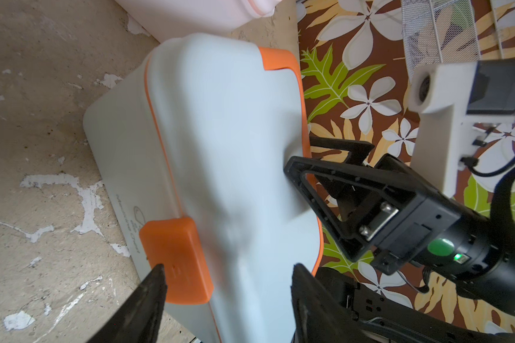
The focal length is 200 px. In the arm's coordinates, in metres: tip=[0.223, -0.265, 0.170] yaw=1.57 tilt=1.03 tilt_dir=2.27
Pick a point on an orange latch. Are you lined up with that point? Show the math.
Orange latch: at (175, 257)
Going straight down, the gripper lands at: (190, 262)
Offset right in the picture ≈ -0.003 m
Offset up in the picture ≈ 0.002 m
Picture right, in the arm's axes = (cos(yaw), sin(yaw)) = (cos(1.57), sin(1.57)) = (0.001, 1.000)
Picture up, in the arm's axes = (-sin(yaw), cos(yaw)) = (-1.000, 0.001)
Move = offset right · picture right + offset up · picture up = -0.003 · (0.001, 1.000) + 0.002 · (-1.000, 0.001) = (-0.002, -0.003) m
Goal = tip + move = (0.223, -0.265) + (-0.002, -0.003) = (0.221, -0.268) m
Distance to move = √((-0.002)² + (-0.003)²) = 0.004 m
Lined up (within 0.02 m)? 0.004 < 0.02, so yes
